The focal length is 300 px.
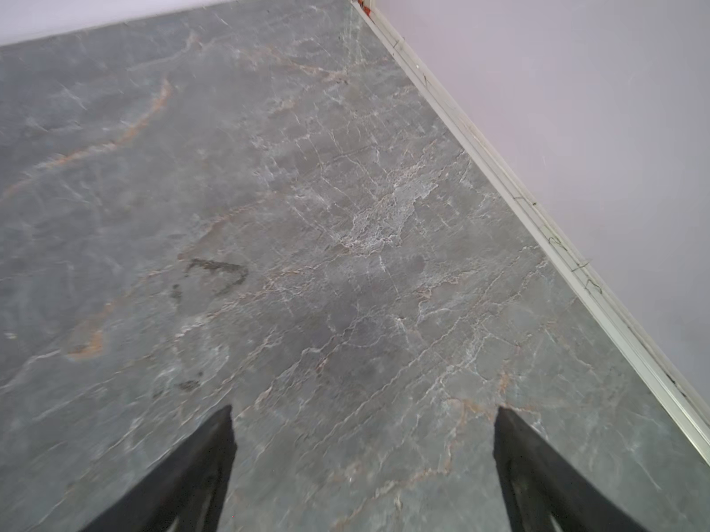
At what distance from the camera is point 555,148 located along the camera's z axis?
22.0 centimetres

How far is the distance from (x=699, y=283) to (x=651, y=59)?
5.03 inches

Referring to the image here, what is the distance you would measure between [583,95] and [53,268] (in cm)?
37.2

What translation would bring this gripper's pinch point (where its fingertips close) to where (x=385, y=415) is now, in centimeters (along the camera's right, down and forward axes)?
(1.7, 3.6, 8.5)

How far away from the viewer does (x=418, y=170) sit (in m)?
0.25

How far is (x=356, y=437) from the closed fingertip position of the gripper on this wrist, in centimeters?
9.2

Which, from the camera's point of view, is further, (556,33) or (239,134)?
(239,134)

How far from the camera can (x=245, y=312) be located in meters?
0.20

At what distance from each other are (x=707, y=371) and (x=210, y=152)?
382mm

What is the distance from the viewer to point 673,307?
191 mm

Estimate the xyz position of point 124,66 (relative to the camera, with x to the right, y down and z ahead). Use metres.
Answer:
(-0.216, -0.176, 0.280)

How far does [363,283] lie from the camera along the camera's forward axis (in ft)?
0.69

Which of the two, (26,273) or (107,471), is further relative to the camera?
(26,273)

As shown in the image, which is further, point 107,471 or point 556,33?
point 556,33

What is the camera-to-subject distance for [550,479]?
63mm

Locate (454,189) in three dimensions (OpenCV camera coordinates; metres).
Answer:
(0.084, -0.060, 0.247)

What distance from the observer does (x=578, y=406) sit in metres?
0.19

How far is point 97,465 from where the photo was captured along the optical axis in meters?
0.17

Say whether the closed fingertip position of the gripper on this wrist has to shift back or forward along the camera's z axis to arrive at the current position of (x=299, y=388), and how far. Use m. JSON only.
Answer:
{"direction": "forward", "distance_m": 0.089}

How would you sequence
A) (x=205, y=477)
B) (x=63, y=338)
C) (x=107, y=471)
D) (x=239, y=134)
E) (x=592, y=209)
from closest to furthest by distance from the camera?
(x=205, y=477), (x=107, y=471), (x=63, y=338), (x=592, y=209), (x=239, y=134)

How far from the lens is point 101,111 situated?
25.8 cm

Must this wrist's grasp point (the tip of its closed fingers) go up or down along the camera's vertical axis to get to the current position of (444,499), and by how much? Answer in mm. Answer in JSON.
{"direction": "down", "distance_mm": 73}

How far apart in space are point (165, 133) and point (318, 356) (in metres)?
0.22

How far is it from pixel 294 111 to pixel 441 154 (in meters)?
0.14

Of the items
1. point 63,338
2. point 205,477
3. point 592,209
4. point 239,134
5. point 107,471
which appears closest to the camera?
point 205,477

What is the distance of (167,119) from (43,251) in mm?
130

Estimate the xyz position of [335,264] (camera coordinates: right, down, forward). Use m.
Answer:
(-0.013, -0.002, 0.216)
